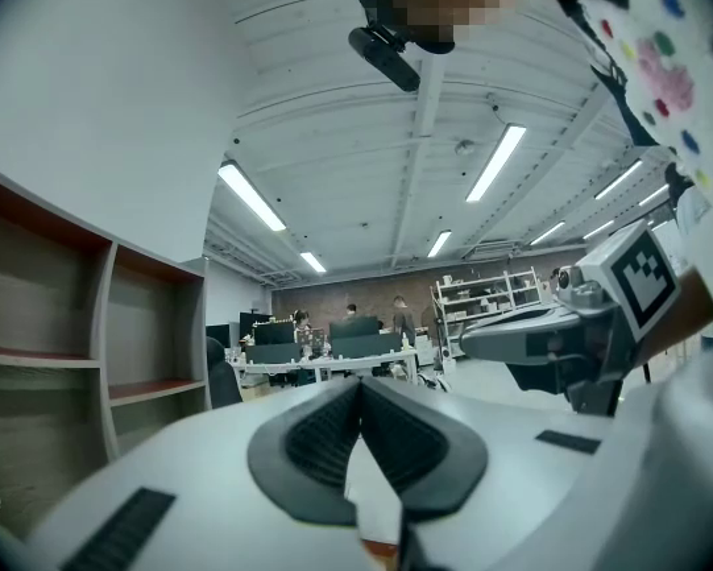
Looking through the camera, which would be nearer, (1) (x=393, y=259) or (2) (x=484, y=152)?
(2) (x=484, y=152)

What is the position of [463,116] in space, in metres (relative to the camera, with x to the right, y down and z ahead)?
(1.056, -1.658, 1.456)

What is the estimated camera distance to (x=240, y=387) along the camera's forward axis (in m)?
2.38

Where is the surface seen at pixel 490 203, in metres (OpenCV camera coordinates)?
(2.422, -1.459, 3.028)

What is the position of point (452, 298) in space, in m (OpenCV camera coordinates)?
(2.305, 0.326, 4.505)

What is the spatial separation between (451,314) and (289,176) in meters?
4.29

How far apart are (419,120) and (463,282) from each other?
12.687 feet

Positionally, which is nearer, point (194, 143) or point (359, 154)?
point (194, 143)

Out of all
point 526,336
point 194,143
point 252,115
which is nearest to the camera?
point 526,336

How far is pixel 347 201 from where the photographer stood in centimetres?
272.6

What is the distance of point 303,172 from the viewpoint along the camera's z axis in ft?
6.84

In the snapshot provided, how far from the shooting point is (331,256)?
14.646 ft

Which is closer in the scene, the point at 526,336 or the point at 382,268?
the point at 526,336

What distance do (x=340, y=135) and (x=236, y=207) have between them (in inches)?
69.57

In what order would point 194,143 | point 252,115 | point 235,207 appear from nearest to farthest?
point 194,143 → point 252,115 → point 235,207

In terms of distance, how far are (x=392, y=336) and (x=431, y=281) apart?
9.430 feet

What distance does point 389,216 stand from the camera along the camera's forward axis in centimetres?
324.2

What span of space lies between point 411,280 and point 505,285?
8.154 ft

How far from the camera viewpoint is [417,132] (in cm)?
157.7

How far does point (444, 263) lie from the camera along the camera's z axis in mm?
4682

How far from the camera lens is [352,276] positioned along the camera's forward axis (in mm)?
4790

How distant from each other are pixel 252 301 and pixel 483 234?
18.281 feet

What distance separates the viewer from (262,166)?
173.2 cm
